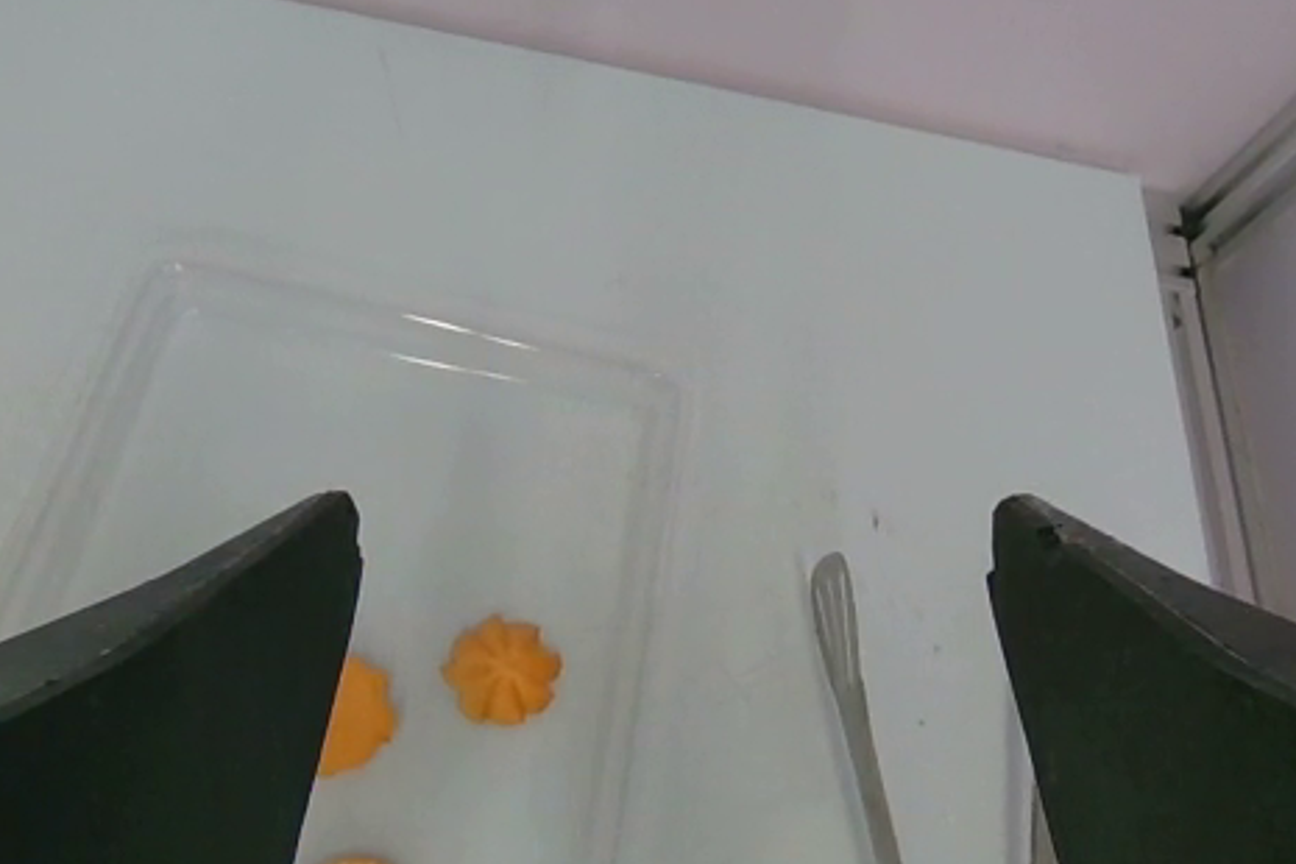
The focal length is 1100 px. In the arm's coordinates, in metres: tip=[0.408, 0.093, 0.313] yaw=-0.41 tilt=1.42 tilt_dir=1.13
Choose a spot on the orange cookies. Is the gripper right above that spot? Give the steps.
Orange cookies: at (503, 673)
Where the gripper would land: (513, 843)
Error right in the image ~ -0.009 m
Error up in the image ~ 0.059 m
Image right, in the arm's axes = (cos(yaw), sin(yaw)) = (cos(-0.41), sin(-0.41)) = (0.917, -0.399)
Image up, in the arm's axes = (-sin(yaw), cos(yaw)) = (0.399, 0.917)
Move = error right * image right + error up * image up = -0.009 * (0.917, -0.399) + 0.059 * (0.399, 0.917) = (0.015, 0.058) m
New position = tip + move = (0.408, 0.093) + (0.015, 0.058) = (0.423, 0.151) m
Distance to move = sqrt(0.015**2 + 0.058**2) = 0.060 m
Lined up (within 0.02 m)? 0.060 >= 0.02, so no
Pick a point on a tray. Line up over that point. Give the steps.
Tray: at (413, 327)
Where the gripper would land: (513, 843)
Error right in the image ~ -0.060 m
Error up in the image ~ 0.213 m
Image right, in the arm's axes = (cos(yaw), sin(yaw)) = (cos(-0.41), sin(-0.41)) = (0.917, -0.399)
Image up, in the arm's axes = (-sin(yaw), cos(yaw)) = (0.399, 0.917)
Move = error right * image right + error up * image up = -0.060 * (0.917, -0.399) + 0.213 * (0.399, 0.917) = (0.030, 0.219) m
New position = tip + move = (0.408, 0.093) + (0.030, 0.219) = (0.438, 0.312) m
Distance to move = sqrt(0.030**2 + 0.219**2) = 0.221 m
Lined up to begin with (within 0.02 m)? 0.221 >= 0.02, so no
